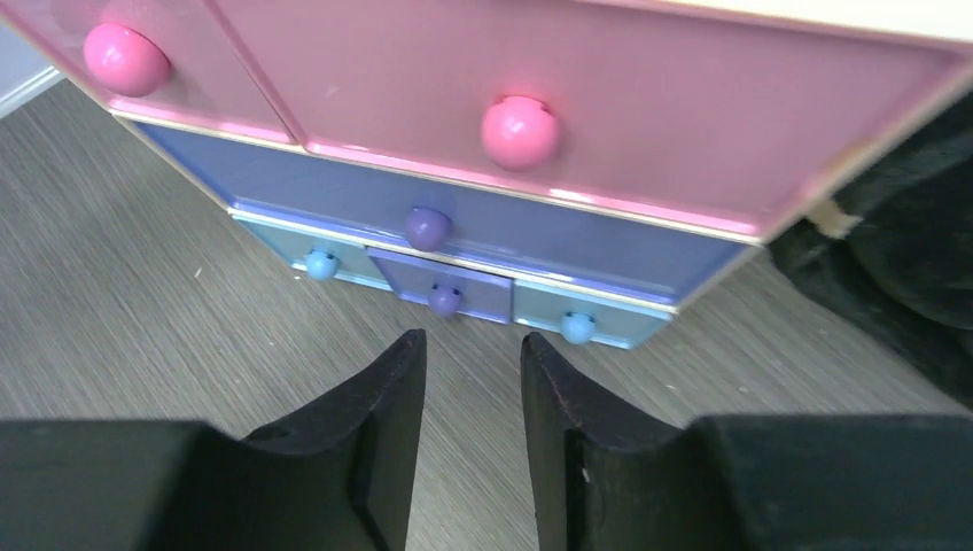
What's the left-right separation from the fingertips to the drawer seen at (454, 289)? 0.010m to the left
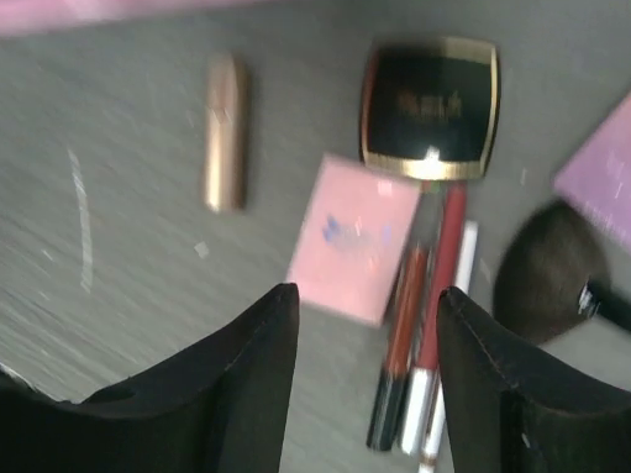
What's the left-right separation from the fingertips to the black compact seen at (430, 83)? 0.030m to the right
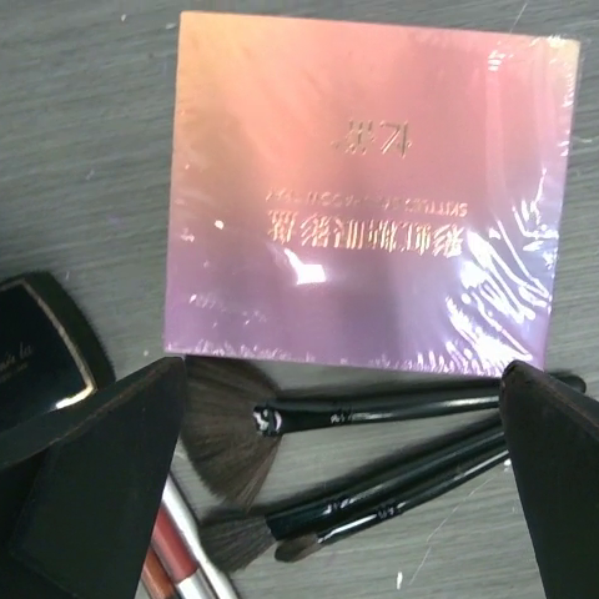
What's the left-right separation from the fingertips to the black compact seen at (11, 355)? 0.145m to the left
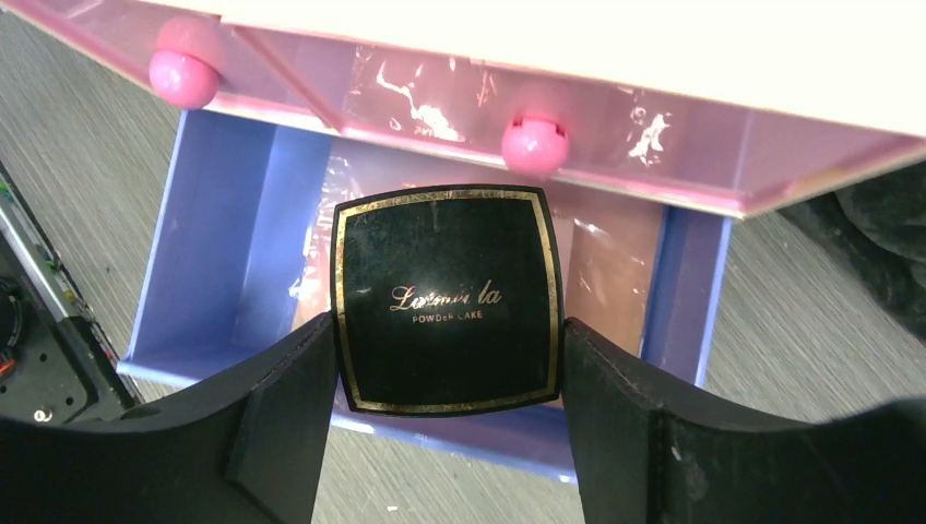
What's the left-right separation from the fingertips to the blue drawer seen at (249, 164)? 0.106m to the left
